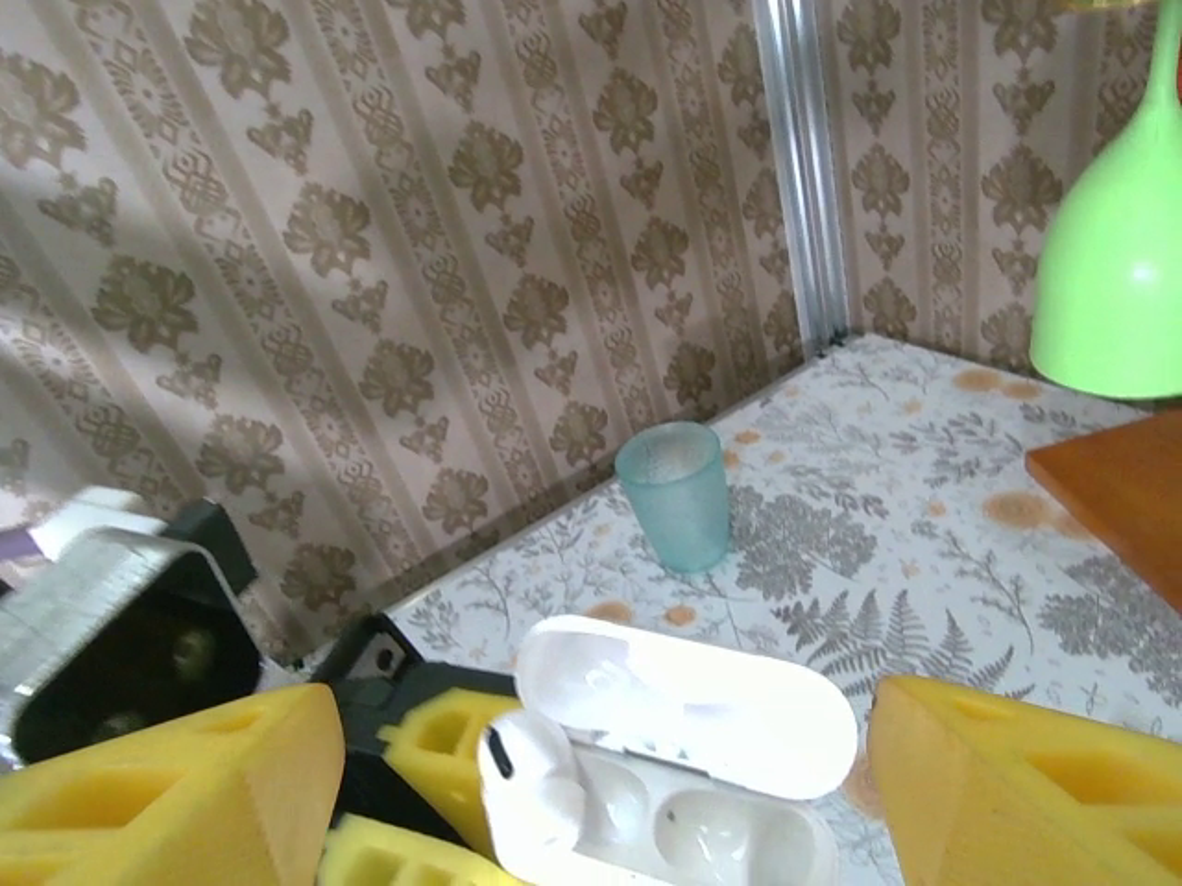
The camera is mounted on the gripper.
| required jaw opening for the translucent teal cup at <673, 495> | 6.9 cm |
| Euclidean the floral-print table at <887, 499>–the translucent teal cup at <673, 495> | 18.6 cm |
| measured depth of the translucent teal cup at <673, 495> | 49.5 cm |
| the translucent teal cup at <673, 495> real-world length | 11.3 cm |
